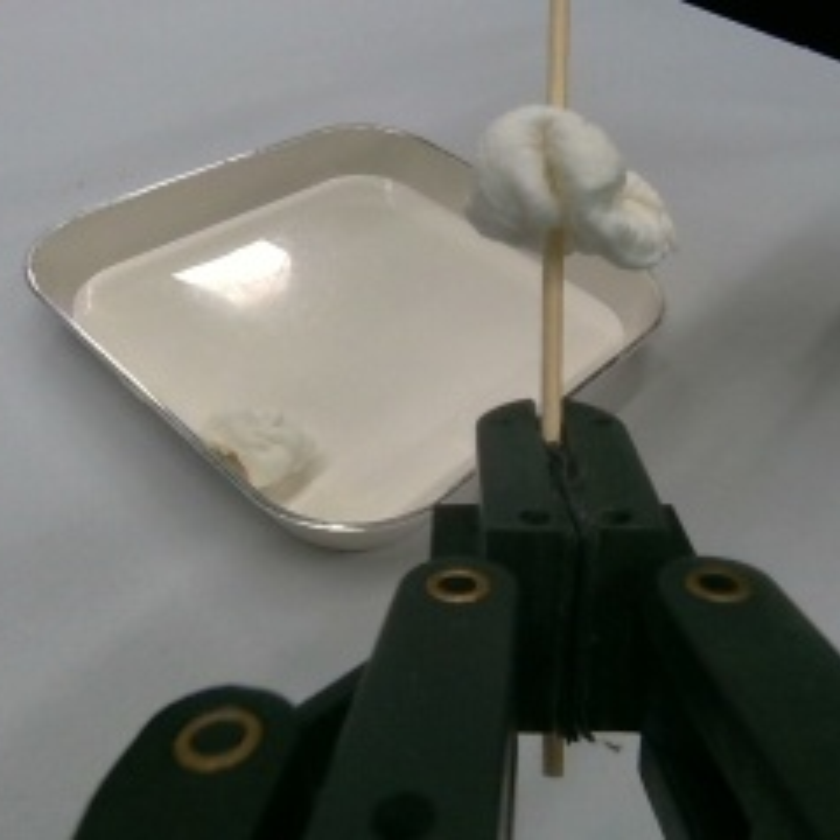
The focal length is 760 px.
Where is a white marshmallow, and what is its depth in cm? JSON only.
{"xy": [554, 183], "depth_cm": 10.9}
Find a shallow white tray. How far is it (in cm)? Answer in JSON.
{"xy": [288, 285], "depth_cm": 24.6}
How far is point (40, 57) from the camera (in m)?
0.339
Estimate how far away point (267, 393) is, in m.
0.213
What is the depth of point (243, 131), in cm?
31.6
